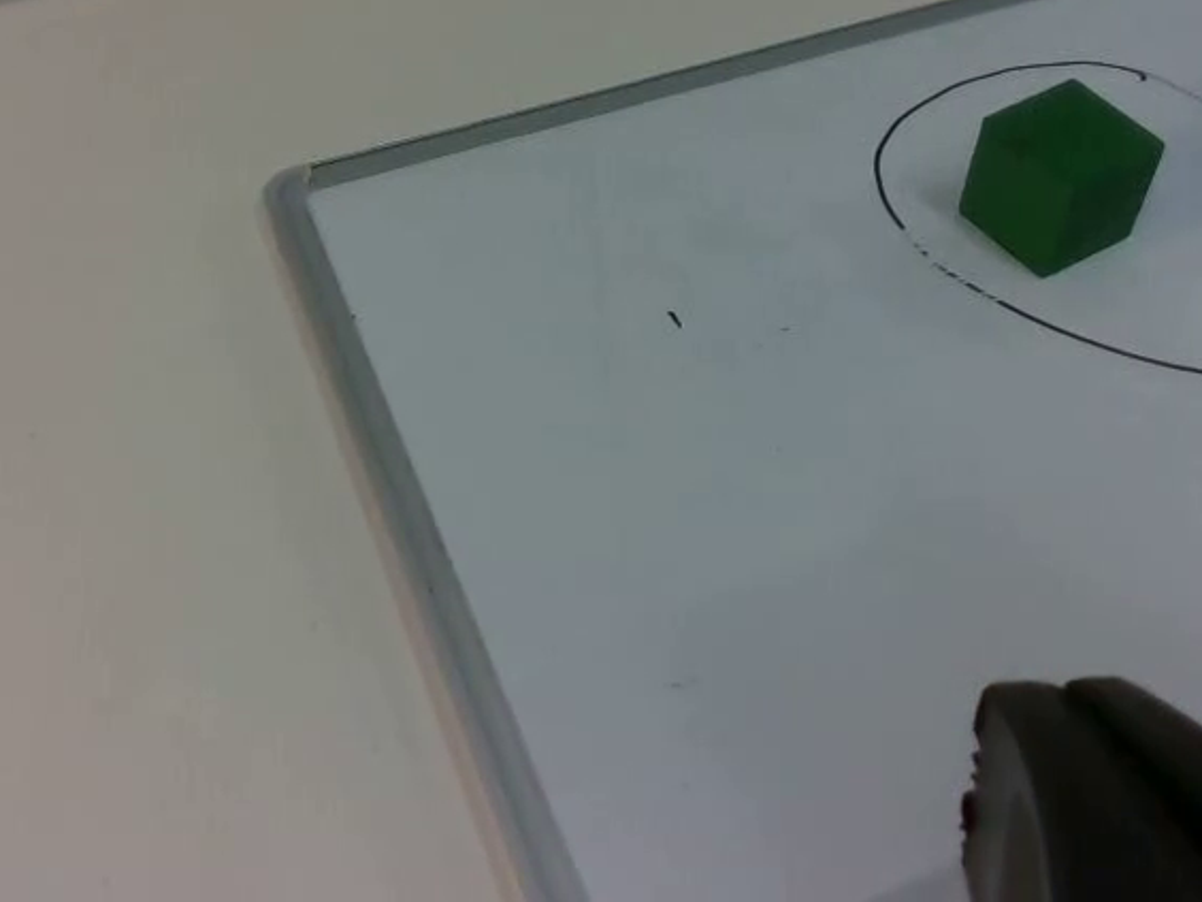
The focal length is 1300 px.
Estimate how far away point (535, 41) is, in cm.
65.8
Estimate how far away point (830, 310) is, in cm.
52.7
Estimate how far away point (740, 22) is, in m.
0.664
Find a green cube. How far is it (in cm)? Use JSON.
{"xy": [1058, 175], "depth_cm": 50.2}
